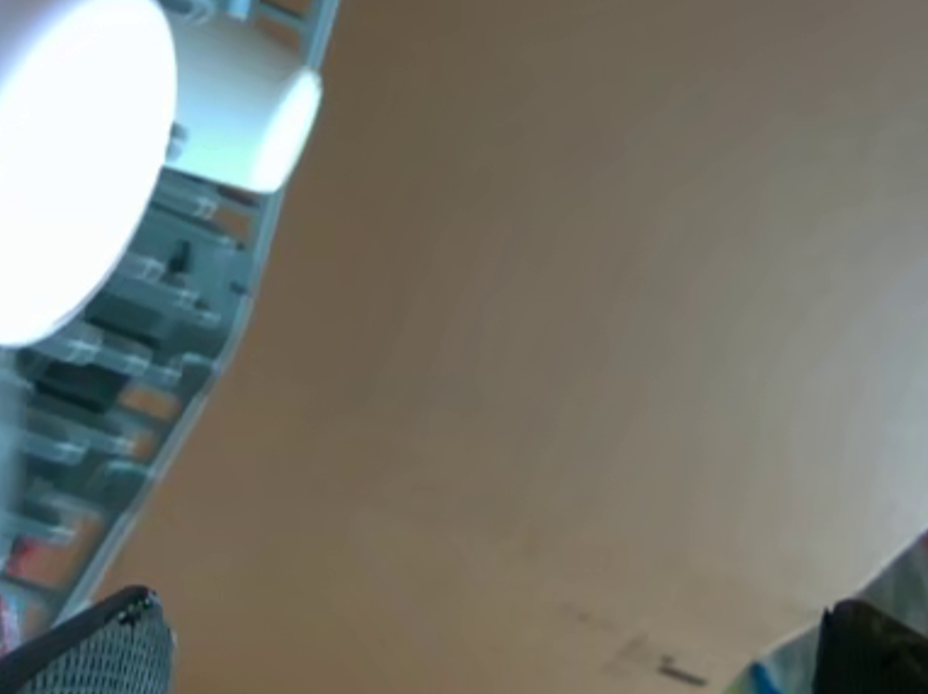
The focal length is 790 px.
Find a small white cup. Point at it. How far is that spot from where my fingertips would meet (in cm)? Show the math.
Where the fingertips would meet: at (487, 629), depth ≈ 9.5 cm
Small white cup: at (246, 105), depth ≈ 30.1 cm
Ahead = object depth − fingertip depth = 30.1 − 9.5 = 20.6 cm
Right of the fingertips ≈ -9.4 cm
Down from the fingertips ≈ -12.7 cm
Straight-line distance = √(ahead² + right² + down²) = √(20.6² + (-9.4)² + (-12.7)²) = 26.0 cm
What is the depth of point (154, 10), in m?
0.197
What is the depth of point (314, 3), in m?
0.392
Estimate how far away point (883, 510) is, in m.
0.780
